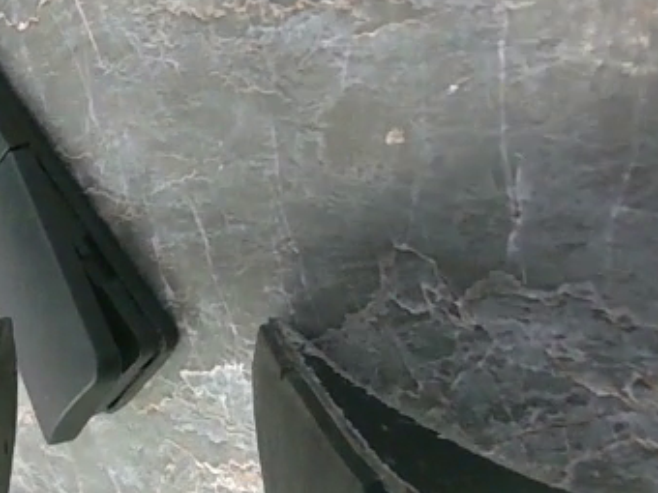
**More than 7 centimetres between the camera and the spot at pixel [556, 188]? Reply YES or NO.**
YES.

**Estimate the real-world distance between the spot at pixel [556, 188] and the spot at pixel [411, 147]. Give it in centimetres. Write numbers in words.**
Two centimetres.

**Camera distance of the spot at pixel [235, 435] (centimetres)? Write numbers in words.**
Seventeen centimetres.

